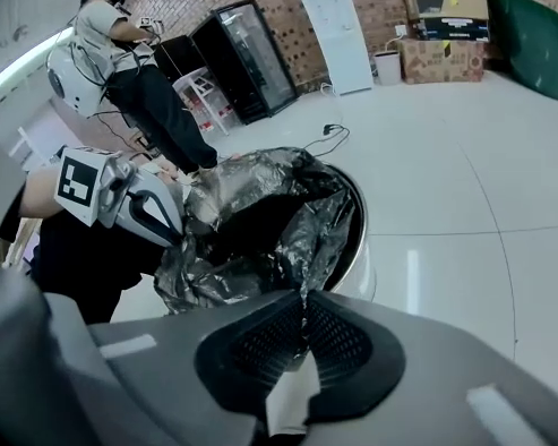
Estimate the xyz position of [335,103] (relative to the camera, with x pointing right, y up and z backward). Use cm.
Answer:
(39.5, 88.2, -103.1)

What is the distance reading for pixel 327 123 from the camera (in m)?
0.902

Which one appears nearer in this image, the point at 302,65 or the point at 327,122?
the point at 327,122

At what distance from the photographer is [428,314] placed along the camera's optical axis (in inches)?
10.68

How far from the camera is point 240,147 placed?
51.52 inches

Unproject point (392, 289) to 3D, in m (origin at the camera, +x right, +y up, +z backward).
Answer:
(0.264, -0.167, -0.344)

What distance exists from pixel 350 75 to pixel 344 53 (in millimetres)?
167

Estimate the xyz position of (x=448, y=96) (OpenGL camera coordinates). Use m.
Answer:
(0.978, 0.738, -0.535)

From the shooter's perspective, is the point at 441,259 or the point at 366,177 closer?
the point at 441,259

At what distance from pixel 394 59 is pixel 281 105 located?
3.507 feet

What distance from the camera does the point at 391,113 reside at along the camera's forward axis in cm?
68.3

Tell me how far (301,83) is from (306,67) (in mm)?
173

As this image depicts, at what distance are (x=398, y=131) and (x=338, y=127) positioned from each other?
0.314 metres

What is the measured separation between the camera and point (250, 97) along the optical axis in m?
1.387

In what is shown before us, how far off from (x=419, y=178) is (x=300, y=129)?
81.4cm

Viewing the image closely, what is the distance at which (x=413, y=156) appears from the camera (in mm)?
489

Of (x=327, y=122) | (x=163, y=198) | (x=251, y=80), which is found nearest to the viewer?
(x=163, y=198)

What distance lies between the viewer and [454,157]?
0.391 metres

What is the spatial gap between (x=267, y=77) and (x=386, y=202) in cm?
157.8

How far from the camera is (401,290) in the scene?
33.1cm

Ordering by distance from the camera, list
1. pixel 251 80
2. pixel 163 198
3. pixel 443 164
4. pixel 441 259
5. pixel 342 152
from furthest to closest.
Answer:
pixel 251 80
pixel 342 152
pixel 443 164
pixel 441 259
pixel 163 198

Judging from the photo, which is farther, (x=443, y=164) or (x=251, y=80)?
(x=251, y=80)

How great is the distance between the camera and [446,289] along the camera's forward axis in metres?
0.270
